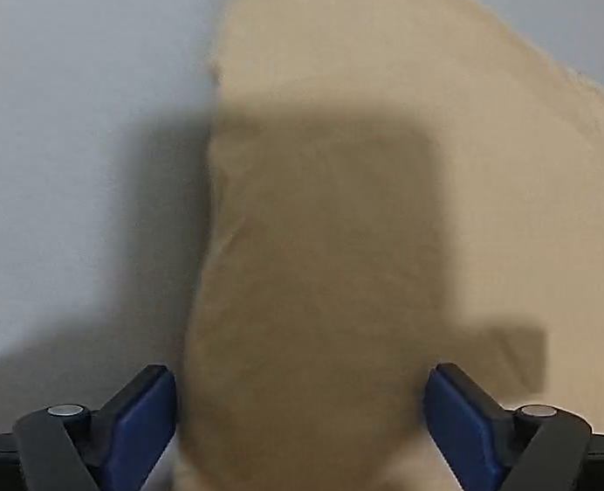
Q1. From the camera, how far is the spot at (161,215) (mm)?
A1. Around 218 millimeters

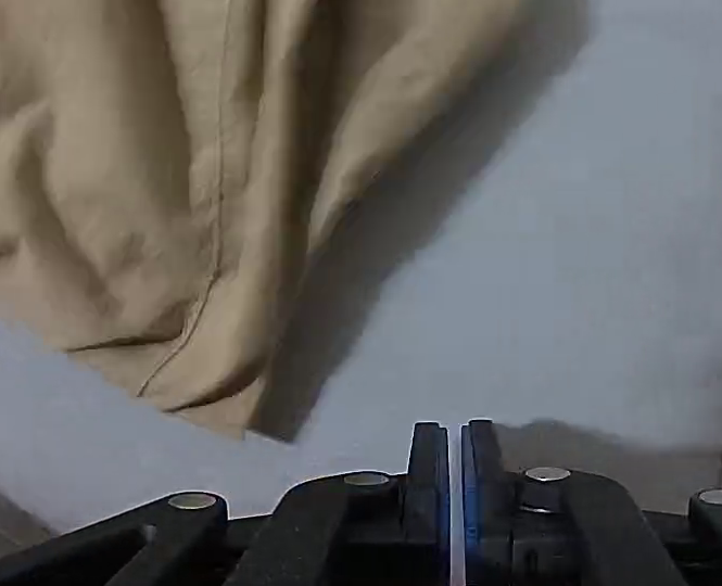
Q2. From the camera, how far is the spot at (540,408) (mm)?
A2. Around 200 millimeters

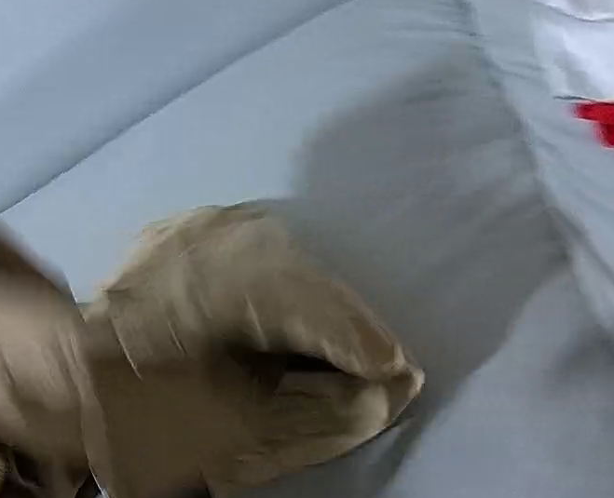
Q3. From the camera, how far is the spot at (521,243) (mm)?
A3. Around 375 millimeters

